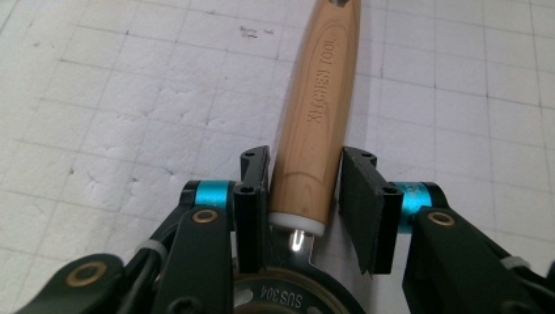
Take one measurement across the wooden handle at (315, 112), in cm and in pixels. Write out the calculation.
Real size ≈ 2.0 cm
Endpoints: (289, 107), (346, 119)
Apparent size = √((346 - 289)² + (119 - 107)²) = 58 px
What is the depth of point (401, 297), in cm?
10.1
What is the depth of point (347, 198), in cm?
8.7
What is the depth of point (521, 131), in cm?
12.2
